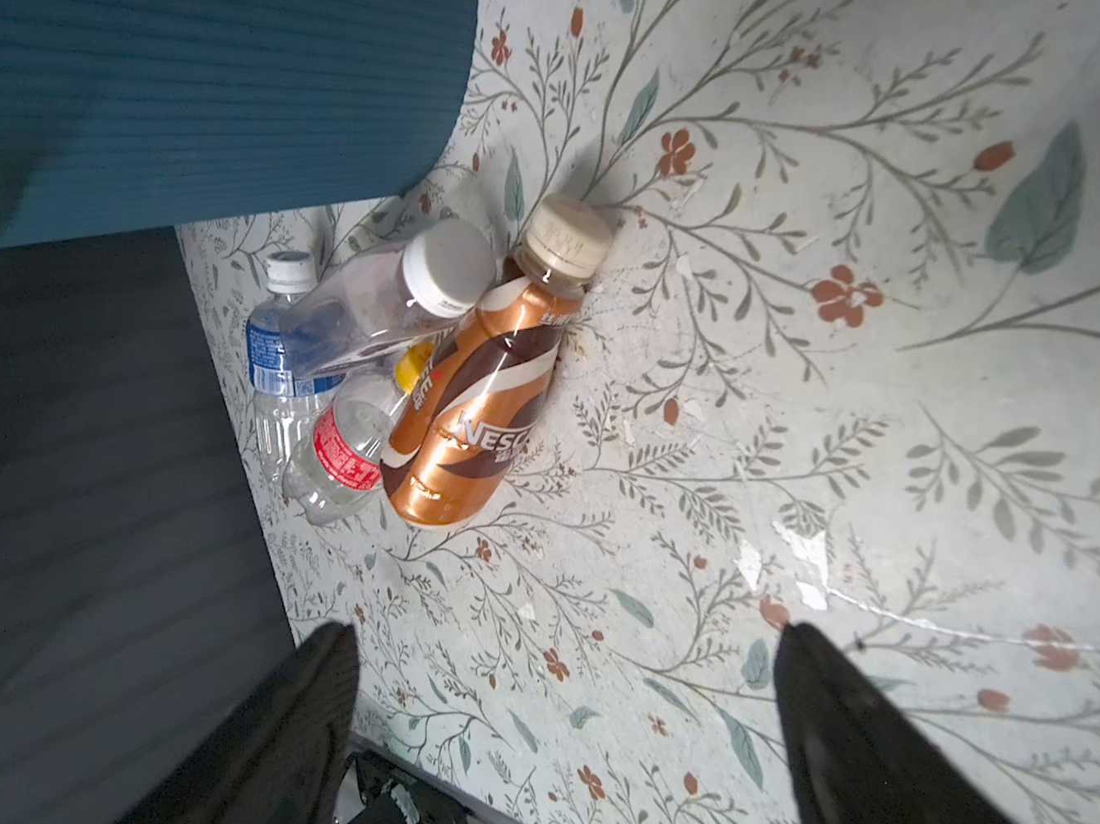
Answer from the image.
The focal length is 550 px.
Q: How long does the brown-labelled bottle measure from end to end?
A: Approximately 6.3 inches
